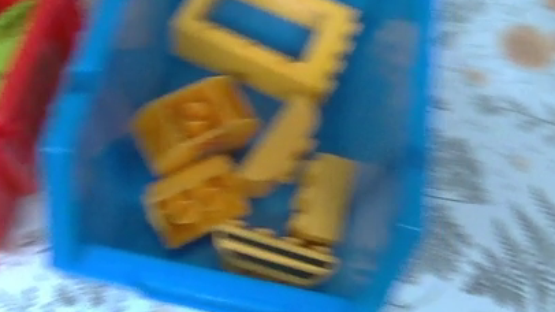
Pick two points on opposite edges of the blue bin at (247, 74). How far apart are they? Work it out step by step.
Real size ≈ 14.9 cm
Edges: (84, 38), (427, 114)
Size in the image = sqrt((427 - 84)^2 + (114 - 38)^2) = 351 px
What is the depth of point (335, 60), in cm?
32.8
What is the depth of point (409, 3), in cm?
26.4
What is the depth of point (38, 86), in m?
0.271
